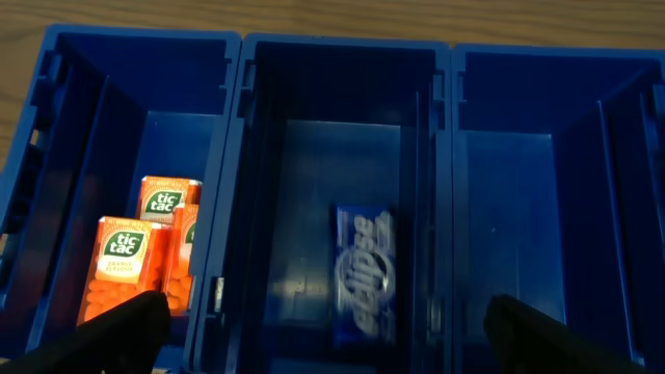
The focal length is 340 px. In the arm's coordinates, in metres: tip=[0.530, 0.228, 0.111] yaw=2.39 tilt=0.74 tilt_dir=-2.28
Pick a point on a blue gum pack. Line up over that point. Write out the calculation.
Blue gum pack: pixel (362, 272)
Spot straight below the gripper: (338, 286)
Error right in the image ≈ 0.012 m
Error up in the image ≈ 0.007 m
Image right, in the arm's axes = (cos(yaw), sin(yaw)) = (cos(2.39), sin(2.39)) = (-0.731, 0.683)
Image up, in the arm's axes = (-sin(yaw), cos(yaw)) = (-0.683, -0.731)
Move = error right * image right + error up * image up = 0.012 * (-0.731, 0.683) + 0.007 * (-0.683, -0.731) = (-0.014, 0.003) m
Target = tip + move = (0.530, 0.228) + (-0.014, 0.003) = (0.516, 0.231) m
Distance to move = sqrt((-0.014)^2 + 0.003^2) = 0.014 m
Lined up already (within 0.02 m)? 0.014 < 0.02, so yes
